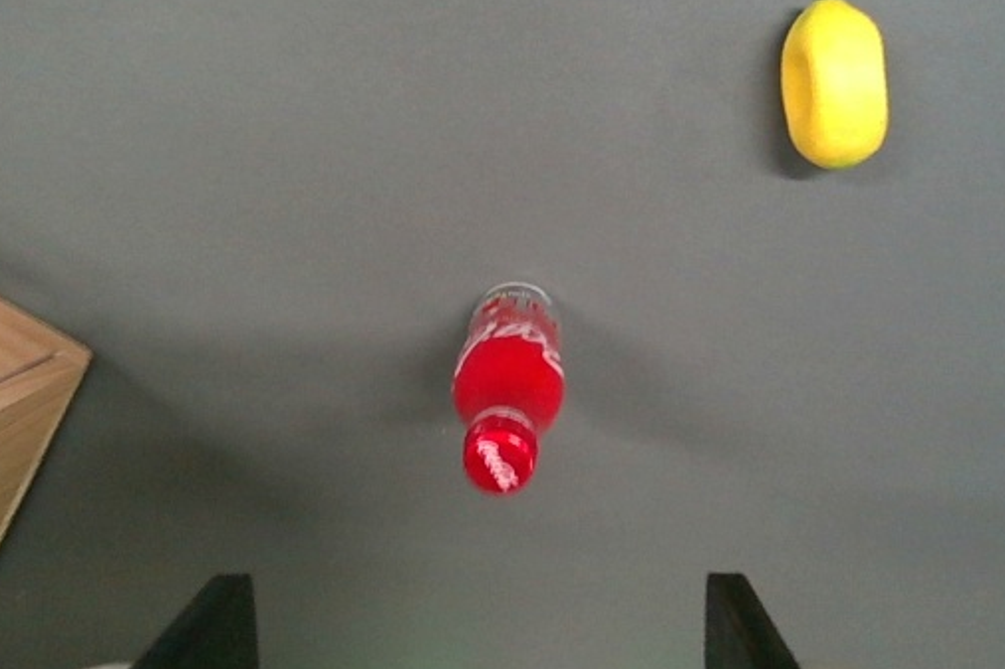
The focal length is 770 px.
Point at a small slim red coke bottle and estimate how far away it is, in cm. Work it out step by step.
Pixel: (507, 376)
Endpoints: (453, 389), (563, 389)
Span in pixels = 563 - 453 = 110 px
Physical span: about 5.0 cm
Distance = focal length * physical span / span in pixels = 770 * 5.0 / 110 = 35.0 cm
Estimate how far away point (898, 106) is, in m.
0.43
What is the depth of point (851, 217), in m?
0.45
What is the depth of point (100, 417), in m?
0.48
